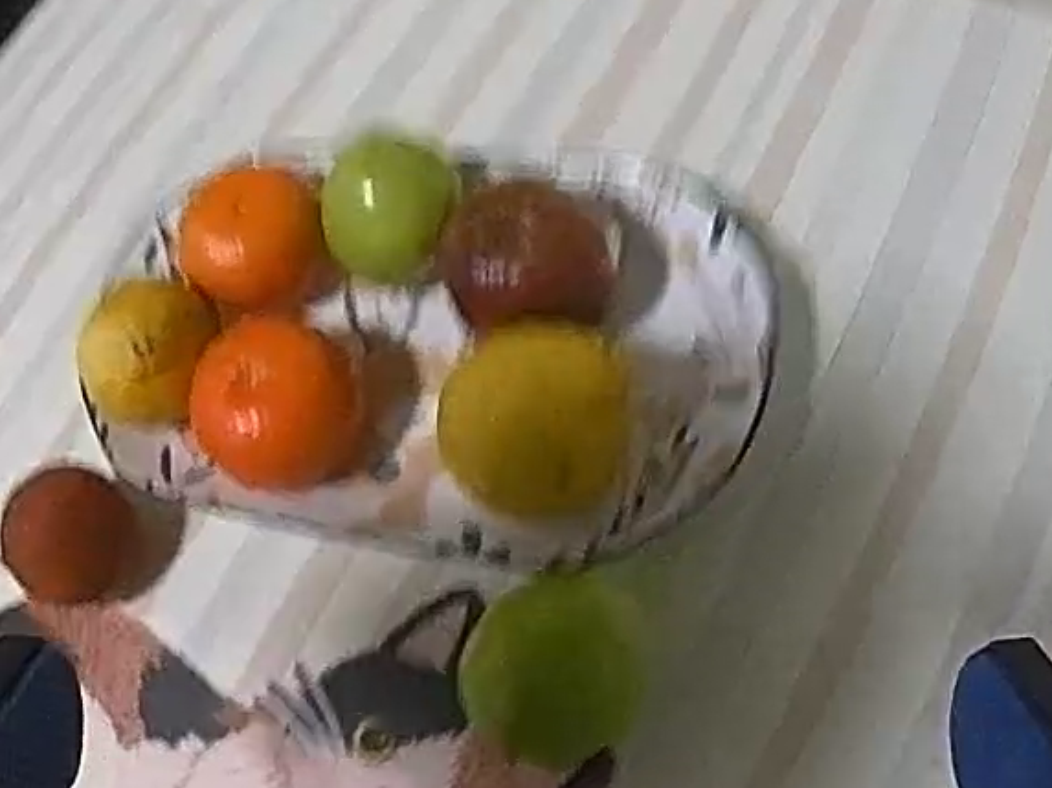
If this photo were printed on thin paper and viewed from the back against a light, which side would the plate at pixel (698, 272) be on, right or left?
left

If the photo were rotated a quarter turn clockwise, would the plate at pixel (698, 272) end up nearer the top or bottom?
bottom

